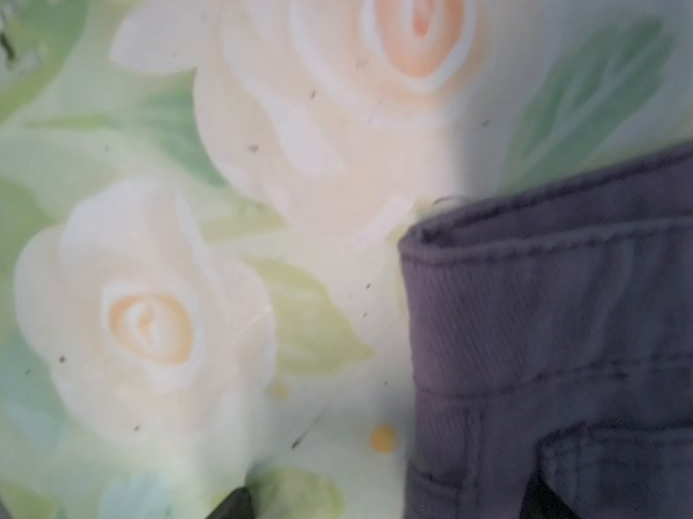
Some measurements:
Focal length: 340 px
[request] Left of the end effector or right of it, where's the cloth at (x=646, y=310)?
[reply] right
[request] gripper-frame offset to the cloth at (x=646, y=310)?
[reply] 62 mm right, then 47 mm up, then 8 mm forward
